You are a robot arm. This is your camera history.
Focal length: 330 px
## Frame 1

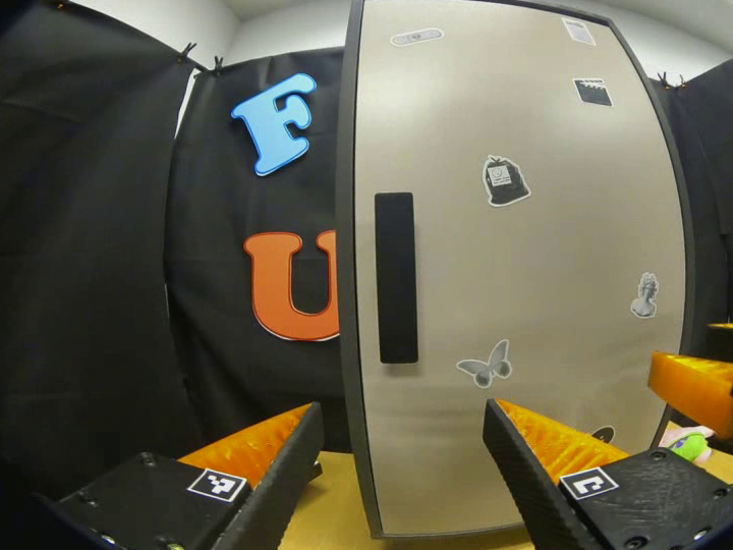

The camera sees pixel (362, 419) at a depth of 27.3 cm.
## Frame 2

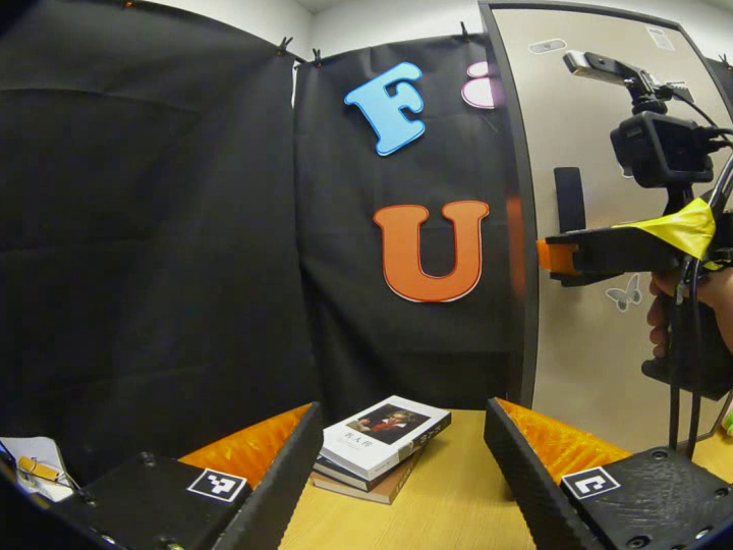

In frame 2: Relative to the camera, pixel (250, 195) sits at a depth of 78.7 cm.
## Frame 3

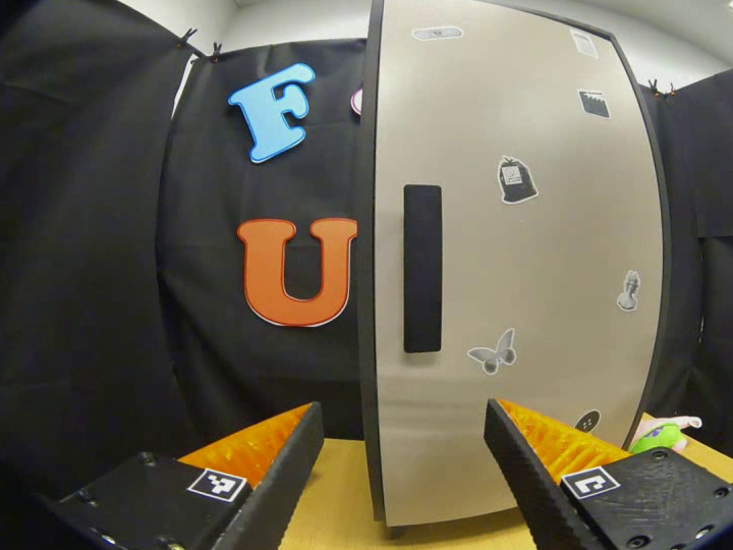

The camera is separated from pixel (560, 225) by 28.1 cm.
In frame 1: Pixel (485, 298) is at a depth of 25.2 cm.
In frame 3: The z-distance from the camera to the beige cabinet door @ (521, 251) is 28.5 cm.
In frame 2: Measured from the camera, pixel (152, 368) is 59.4 cm away.
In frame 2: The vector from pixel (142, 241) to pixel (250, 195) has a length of 31.8 cm.
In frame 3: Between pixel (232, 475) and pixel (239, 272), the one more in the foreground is pixel (232, 475).
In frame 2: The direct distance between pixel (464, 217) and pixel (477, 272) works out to 16.3 cm.
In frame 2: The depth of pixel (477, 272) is 77.9 cm.
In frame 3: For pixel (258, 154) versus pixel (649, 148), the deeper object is pixel (258, 154).
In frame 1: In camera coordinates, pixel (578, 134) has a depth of 23.9 cm.
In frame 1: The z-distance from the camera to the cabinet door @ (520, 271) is 24.8 cm.
